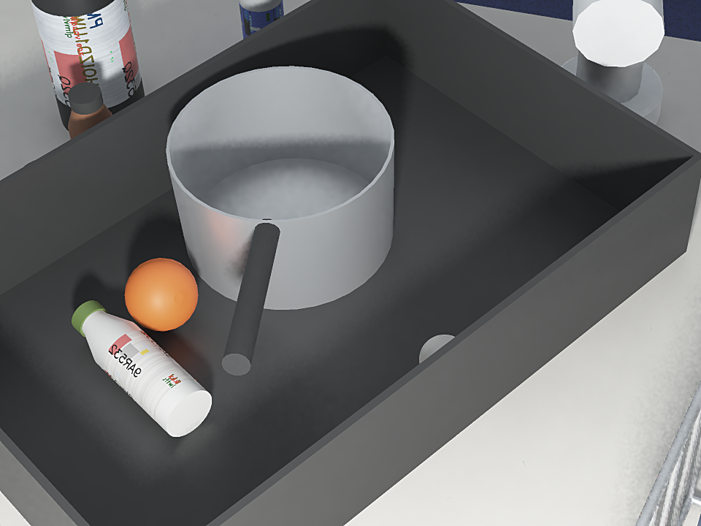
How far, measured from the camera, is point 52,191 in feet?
4.171

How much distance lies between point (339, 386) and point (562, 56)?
1.590 feet

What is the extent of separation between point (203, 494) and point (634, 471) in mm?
346

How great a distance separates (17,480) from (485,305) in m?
0.435

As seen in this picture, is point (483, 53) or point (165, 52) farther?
point (165, 52)

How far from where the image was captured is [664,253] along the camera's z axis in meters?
1.271

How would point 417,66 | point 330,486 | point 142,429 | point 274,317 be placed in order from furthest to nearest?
point 417,66, point 274,317, point 142,429, point 330,486

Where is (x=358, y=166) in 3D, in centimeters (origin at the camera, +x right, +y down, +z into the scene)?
(0.7, -9.2, 137.1)

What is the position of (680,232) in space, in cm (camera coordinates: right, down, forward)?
(29.3, -2.7, 127.1)

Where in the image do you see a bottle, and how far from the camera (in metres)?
(143,370), 1.176 metres

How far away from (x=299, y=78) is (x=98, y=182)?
20.8 centimetres

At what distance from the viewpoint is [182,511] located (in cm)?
113.6

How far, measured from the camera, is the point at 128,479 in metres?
1.158

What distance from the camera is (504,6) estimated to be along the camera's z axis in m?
2.949

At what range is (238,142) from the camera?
1.366 meters

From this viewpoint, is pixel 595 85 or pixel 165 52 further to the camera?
pixel 165 52

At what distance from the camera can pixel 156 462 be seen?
1168 millimetres

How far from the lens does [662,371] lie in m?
1.214
